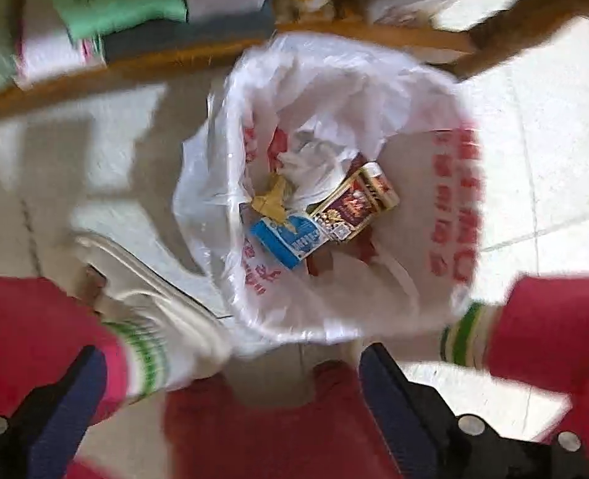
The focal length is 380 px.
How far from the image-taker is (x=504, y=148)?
587 mm

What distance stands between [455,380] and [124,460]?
0.575 meters

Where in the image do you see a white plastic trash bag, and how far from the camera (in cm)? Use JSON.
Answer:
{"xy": [439, 178], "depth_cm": 32.9}

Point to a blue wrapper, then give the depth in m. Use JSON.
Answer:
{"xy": [288, 234], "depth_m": 0.434}

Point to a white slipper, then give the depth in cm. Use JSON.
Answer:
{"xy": [149, 283], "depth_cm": 43.8}

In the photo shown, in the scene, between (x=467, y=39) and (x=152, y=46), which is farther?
(x=467, y=39)

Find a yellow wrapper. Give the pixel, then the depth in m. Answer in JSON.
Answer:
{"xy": [272, 200], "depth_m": 0.433}

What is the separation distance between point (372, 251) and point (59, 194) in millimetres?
398

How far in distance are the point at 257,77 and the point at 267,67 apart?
0.011 m

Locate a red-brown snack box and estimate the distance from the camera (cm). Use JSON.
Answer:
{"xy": [359, 203], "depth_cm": 44.0}

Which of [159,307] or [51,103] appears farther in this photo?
[159,307]

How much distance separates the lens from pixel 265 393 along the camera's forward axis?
506 mm

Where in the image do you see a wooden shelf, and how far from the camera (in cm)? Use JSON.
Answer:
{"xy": [136, 60], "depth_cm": 26.4}

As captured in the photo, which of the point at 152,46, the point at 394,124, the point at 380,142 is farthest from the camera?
the point at 380,142

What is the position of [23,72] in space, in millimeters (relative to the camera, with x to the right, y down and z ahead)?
(-216, -143, 232)

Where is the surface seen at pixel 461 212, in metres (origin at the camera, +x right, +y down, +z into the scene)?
(0.146, -0.023, 0.308)

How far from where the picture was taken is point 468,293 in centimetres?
30.3

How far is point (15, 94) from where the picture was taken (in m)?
0.243

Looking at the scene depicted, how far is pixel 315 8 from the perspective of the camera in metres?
0.288

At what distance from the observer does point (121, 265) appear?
1.420ft

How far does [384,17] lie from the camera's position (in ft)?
1.009

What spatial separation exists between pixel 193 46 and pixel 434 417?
0.300 metres

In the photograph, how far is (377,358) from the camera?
3.84 inches
